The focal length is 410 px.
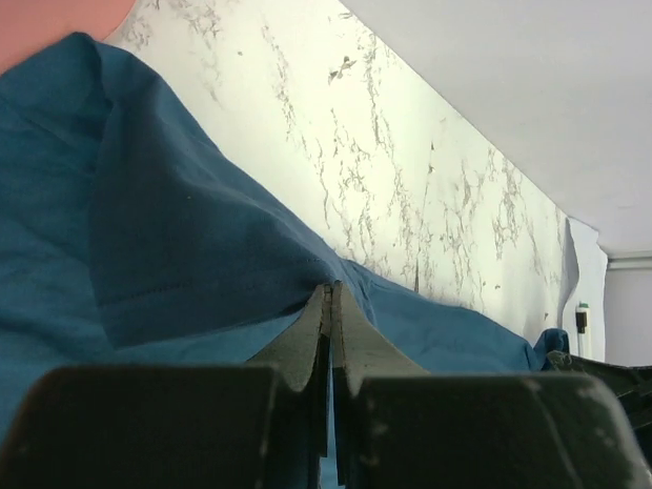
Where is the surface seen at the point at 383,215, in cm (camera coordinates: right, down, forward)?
(5.0, -2.6, 36.0)

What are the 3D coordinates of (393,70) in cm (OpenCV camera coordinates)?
(6.4, -16.3, 38.4)

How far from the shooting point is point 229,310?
0.193 metres

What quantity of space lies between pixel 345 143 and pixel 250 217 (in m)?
0.162

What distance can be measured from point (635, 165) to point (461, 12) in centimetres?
31.9

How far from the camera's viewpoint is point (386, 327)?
1.119 feet

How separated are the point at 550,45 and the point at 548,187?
0.896 feet

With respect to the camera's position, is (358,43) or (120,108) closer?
(120,108)

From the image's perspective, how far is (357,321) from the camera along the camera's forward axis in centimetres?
10.6

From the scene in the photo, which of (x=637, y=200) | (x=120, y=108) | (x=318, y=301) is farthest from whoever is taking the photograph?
(x=637, y=200)

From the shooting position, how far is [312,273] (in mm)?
182

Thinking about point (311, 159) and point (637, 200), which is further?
point (637, 200)

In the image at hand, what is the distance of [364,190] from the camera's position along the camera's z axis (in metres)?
0.346

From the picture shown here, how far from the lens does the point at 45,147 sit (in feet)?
0.659

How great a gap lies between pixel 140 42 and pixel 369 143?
18.9cm

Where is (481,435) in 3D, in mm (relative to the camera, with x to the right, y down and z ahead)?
(12, 14, 30)

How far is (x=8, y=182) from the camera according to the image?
0.628 ft

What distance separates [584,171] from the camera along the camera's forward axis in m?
0.519

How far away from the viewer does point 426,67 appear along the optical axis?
0.398 m

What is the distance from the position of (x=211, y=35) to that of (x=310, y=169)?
110mm

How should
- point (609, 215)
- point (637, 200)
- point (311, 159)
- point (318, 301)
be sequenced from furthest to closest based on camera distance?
point (609, 215), point (637, 200), point (311, 159), point (318, 301)

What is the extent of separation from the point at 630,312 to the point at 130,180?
0.860 meters
